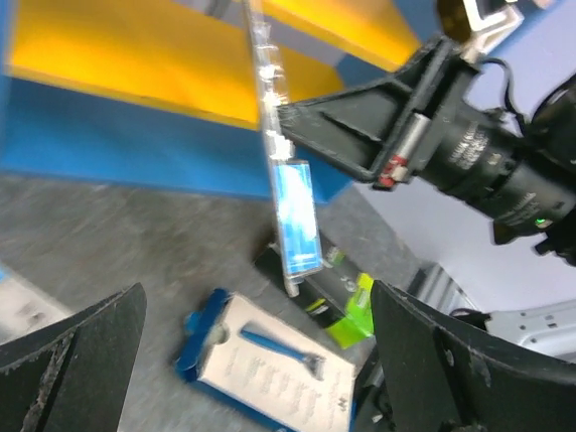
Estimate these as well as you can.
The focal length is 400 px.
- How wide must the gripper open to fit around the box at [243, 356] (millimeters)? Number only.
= 115
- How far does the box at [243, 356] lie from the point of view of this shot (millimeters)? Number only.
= 427
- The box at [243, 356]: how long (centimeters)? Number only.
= 22.1
